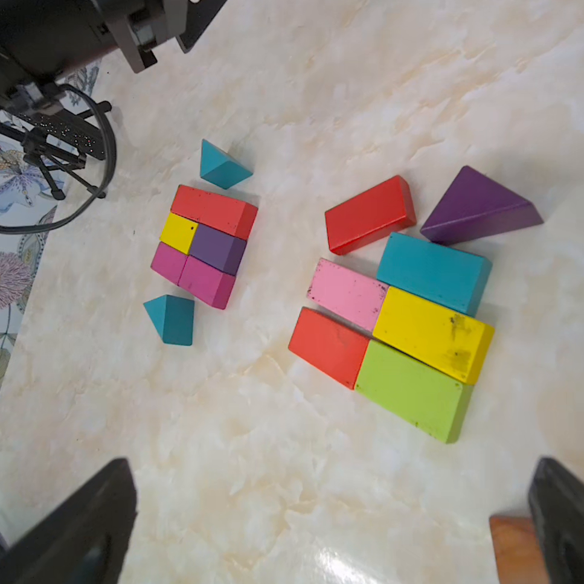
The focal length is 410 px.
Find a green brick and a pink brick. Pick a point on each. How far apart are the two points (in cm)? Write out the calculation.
Green brick: pixel (418, 393), depth ≈ 21.8 cm
Pink brick: pixel (342, 290), depth ≈ 26.5 cm
Offset across the image ≈ 6.3 cm
Depth offset = 26.5 - 21.8 = 4.7 cm
Straight-line distance = √(offset across the image² + depth offset²) = √(6.3² + 4.7²) = 7.9 cm
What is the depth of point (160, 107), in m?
0.539
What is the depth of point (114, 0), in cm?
13.1
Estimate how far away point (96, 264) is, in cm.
53.8
